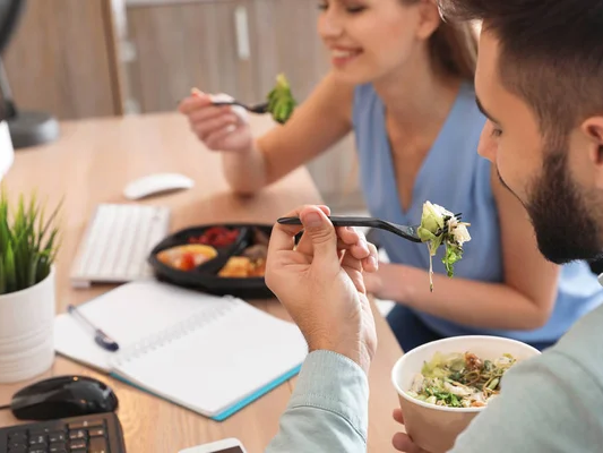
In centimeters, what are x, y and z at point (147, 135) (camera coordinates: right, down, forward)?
(-39, -23, 212)

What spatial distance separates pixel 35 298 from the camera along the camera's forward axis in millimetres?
1071

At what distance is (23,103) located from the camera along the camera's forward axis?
2515 millimetres

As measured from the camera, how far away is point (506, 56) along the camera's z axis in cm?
79

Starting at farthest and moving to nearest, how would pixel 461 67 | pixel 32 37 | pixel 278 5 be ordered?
pixel 278 5 > pixel 32 37 > pixel 461 67

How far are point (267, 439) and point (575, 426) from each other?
435 millimetres

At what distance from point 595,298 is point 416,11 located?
623 mm

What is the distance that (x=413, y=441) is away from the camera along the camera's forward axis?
911 mm

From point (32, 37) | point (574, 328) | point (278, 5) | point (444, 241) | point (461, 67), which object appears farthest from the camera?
point (278, 5)

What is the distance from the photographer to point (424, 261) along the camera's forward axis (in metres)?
1.54

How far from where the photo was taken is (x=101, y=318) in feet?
4.13

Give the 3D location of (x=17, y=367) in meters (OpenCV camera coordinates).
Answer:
(-0.37, 0.18, 1.10)

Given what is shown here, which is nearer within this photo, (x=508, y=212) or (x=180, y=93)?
(x=508, y=212)

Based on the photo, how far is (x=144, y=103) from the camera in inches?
129

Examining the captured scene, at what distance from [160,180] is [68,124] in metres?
0.59

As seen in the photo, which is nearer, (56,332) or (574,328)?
(574,328)

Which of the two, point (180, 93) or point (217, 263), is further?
point (180, 93)

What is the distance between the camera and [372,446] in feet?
3.15

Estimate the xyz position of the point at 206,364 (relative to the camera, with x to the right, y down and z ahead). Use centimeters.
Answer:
(-13, 19, 113)

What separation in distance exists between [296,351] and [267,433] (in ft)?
0.57

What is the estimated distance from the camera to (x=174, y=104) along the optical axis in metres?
3.26

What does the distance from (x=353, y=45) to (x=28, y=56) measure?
51.6 inches

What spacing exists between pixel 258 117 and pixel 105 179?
514mm
